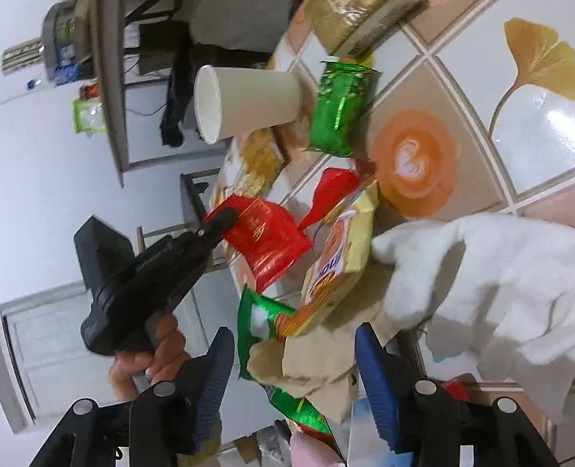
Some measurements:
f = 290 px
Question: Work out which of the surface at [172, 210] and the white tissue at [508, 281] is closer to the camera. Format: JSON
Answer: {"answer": "white tissue at [508, 281]"}

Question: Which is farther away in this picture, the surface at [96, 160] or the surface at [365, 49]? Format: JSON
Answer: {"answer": "surface at [96, 160]"}

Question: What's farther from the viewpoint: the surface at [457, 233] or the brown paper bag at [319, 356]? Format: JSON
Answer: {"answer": "brown paper bag at [319, 356]"}

